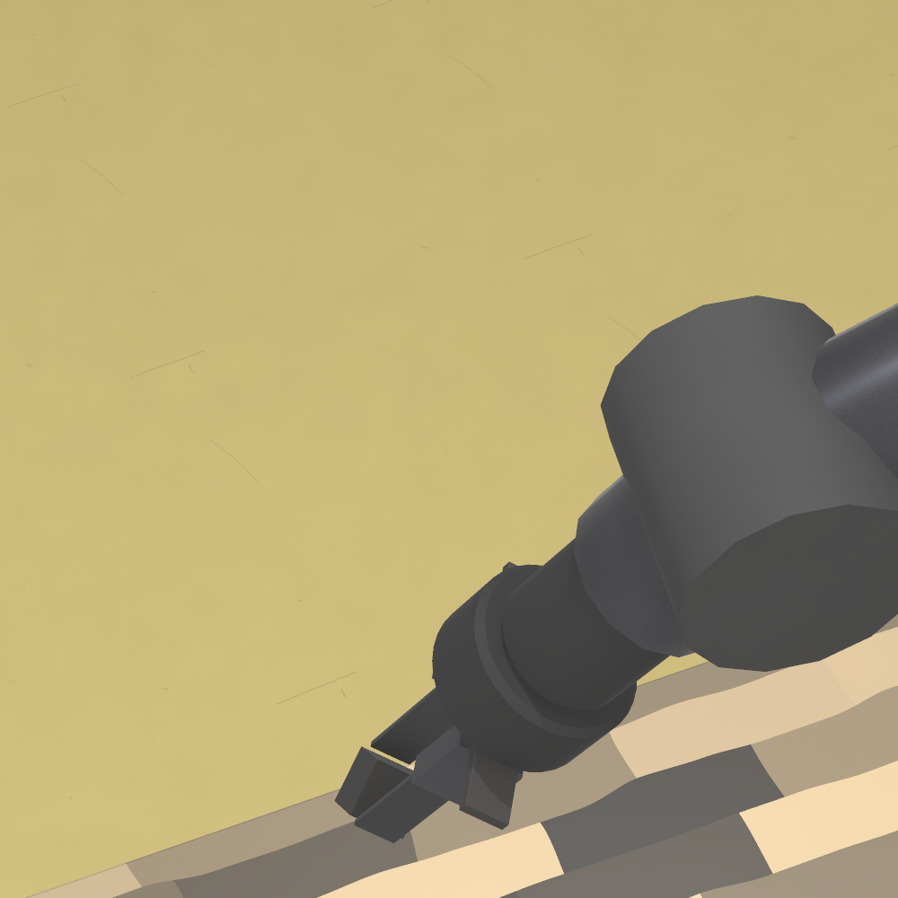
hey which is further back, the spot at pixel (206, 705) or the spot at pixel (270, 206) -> The spot at pixel (270, 206).
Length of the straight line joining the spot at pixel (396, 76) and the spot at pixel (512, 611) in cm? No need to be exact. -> Approximately 179 cm.
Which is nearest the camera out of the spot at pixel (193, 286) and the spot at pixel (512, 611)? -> The spot at pixel (512, 611).
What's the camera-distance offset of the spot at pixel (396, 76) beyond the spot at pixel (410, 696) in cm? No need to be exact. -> Approximately 49 cm.
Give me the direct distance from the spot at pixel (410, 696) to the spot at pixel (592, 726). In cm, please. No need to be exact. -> Approximately 124 cm.
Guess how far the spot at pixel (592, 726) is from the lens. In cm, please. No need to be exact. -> Approximately 107 cm.
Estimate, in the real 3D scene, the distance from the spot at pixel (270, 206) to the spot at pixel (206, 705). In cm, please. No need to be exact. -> Approximately 59 cm.
